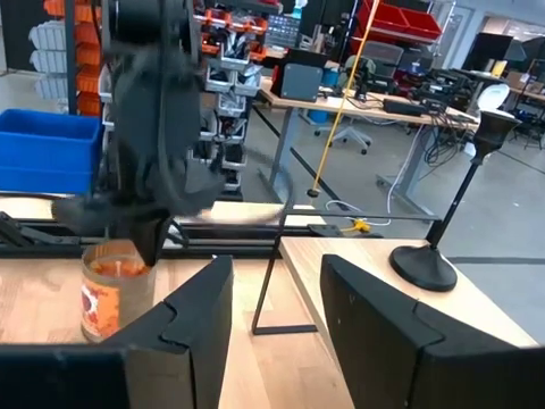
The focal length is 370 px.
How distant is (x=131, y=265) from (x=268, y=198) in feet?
7.270

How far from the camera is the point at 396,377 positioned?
0.218 ft

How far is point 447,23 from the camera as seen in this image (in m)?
5.011

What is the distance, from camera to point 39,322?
15.77 inches

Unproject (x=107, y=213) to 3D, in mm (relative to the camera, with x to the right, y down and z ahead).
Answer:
(-139, 7, 295)

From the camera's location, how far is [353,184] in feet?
10.555

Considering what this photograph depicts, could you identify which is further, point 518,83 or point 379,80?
point 518,83

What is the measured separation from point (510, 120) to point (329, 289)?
30.5cm

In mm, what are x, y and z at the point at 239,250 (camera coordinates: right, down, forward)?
(-55, 74, 591)

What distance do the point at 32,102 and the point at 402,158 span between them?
3797 mm

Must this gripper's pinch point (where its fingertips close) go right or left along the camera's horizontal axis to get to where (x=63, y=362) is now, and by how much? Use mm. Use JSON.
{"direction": "left", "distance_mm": 20}

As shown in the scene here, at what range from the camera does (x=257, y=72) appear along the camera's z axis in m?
2.060

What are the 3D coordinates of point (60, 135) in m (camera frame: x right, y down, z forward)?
(-1.281, -0.416, 2.101)

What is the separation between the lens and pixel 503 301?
2238 millimetres

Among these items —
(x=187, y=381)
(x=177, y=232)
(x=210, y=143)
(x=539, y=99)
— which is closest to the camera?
(x=187, y=381)

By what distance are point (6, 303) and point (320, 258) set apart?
0.376 metres

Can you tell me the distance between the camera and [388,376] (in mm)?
69

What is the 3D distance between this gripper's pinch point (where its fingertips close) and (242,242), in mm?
504

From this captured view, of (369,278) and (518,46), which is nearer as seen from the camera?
(369,278)

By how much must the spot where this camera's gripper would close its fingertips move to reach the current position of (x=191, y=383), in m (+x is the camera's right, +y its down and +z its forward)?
(-0.013, 0.009, -0.053)

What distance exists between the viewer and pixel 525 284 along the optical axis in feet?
8.055

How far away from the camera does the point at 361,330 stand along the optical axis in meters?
0.080

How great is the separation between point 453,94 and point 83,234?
10.053 feet

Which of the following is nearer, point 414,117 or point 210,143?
point 210,143

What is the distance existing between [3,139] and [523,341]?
2.136 meters

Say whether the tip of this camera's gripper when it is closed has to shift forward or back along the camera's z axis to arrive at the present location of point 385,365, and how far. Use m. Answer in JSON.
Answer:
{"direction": "back", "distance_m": 0.039}

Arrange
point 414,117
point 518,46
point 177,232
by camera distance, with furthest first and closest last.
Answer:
point 518,46, point 414,117, point 177,232
